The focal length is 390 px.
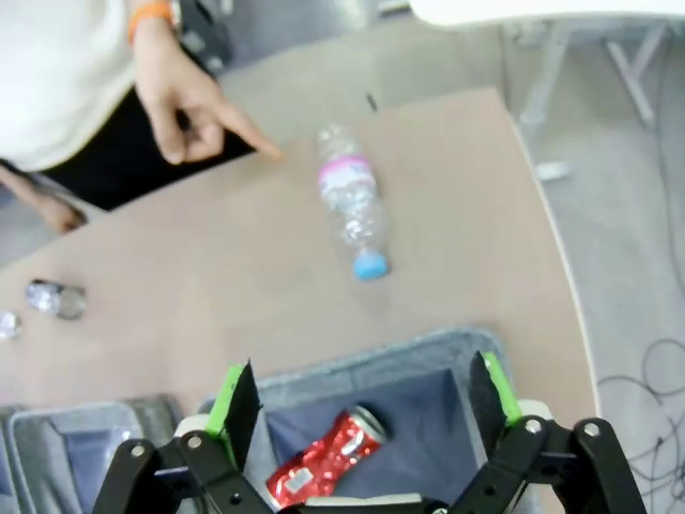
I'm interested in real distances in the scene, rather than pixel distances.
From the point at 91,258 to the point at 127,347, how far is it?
0.524 ft

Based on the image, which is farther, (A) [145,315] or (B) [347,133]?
(A) [145,315]

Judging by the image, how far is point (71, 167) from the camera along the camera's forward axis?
48.3 cm

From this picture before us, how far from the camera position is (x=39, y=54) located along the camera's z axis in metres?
0.294

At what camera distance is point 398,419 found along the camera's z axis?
370mm

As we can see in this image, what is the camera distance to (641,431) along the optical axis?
999 mm

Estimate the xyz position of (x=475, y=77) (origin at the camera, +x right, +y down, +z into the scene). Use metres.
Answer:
(0.567, -0.793, 1.448)

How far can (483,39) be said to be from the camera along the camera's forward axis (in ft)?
4.858

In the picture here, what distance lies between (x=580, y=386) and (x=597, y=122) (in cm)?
141.2

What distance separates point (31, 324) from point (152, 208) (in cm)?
32.9

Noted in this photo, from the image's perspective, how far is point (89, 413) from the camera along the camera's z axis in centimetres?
43.6

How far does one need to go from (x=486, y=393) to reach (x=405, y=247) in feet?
0.990

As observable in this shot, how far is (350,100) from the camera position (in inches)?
60.60

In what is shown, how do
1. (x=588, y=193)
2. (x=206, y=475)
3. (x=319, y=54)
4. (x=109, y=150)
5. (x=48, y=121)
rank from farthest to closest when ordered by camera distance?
(x=319, y=54) → (x=588, y=193) → (x=109, y=150) → (x=48, y=121) → (x=206, y=475)

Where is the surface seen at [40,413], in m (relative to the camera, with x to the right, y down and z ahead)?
(-0.403, 0.197, 0.388)

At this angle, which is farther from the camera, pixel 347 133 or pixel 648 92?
pixel 648 92

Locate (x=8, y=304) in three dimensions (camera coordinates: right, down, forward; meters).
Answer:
(-0.638, 0.072, 0.555)

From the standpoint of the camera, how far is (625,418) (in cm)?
103.0

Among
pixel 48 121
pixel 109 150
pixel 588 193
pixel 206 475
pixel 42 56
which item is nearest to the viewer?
pixel 206 475

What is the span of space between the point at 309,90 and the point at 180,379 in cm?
146.9

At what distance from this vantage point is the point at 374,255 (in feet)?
1.251

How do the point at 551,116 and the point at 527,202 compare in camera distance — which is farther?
the point at 551,116

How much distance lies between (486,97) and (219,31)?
5.793 feet
